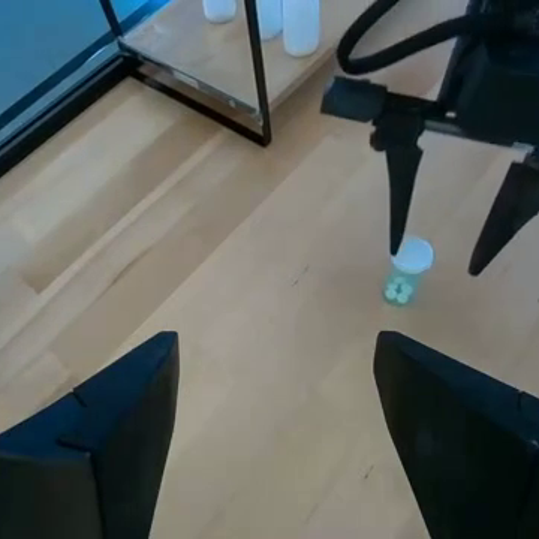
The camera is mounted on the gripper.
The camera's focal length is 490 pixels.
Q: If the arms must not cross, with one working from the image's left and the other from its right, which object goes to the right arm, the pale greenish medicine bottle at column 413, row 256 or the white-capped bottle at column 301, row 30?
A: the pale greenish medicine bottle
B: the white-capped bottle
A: A
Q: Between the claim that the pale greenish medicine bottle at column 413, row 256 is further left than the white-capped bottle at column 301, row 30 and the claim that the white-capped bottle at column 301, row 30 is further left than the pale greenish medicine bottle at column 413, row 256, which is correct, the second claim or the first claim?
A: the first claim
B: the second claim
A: B
